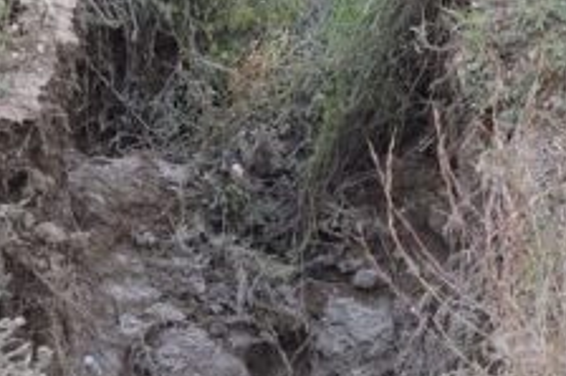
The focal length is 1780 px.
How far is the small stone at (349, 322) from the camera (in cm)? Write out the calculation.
Endpoints: (313, 329), (394, 329)
Actual span ≈ 26.8 cm
Apparent span = 394 - 313 = 81 px
Depth = focal length * actual span / apparent span = 1780 * 26.8 / 81 = 588.9 cm
